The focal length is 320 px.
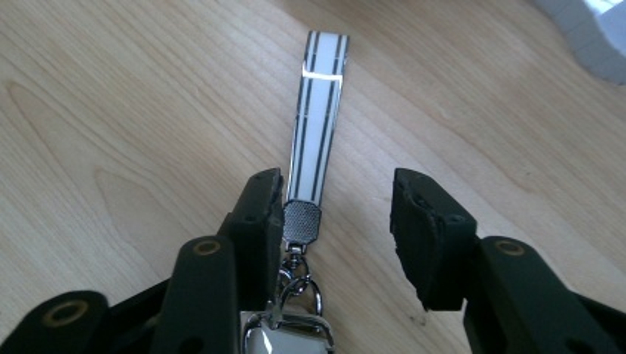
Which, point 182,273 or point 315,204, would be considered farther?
point 315,204

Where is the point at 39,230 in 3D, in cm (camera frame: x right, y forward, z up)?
(-12.0, 14.0, -2.4)

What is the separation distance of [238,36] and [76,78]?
0.253 ft

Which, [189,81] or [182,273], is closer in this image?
[182,273]

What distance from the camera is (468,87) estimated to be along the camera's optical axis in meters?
0.15

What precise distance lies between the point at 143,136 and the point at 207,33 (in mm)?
56

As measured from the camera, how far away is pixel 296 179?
0.437 ft

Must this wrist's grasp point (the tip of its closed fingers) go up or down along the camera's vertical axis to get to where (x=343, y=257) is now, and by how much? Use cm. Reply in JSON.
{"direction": "down", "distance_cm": 2.9}

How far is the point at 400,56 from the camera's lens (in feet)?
0.49

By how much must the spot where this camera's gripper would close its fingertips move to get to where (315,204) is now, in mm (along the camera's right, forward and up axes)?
(-8, 23, -5)

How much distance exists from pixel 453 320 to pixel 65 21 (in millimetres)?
222

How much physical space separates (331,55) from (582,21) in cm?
11.3

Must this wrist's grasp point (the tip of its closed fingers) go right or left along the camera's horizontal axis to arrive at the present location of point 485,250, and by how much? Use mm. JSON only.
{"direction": "right", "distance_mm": 28}

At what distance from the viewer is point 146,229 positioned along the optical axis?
0.460ft

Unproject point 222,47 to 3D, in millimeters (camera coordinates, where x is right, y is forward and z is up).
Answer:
(-42, 148, 60)

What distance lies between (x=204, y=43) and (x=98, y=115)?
0.192 ft

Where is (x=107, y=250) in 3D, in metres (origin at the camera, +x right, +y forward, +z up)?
(-0.090, 0.139, -0.032)

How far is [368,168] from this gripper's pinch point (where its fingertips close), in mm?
36

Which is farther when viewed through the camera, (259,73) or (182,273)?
(259,73)

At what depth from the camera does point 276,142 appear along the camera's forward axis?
0.473 feet

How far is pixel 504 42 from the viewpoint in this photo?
149mm

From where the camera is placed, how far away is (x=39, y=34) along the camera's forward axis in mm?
148

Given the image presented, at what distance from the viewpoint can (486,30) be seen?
5.89 inches

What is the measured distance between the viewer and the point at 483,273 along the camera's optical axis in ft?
0.21

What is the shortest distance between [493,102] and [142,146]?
16.1cm
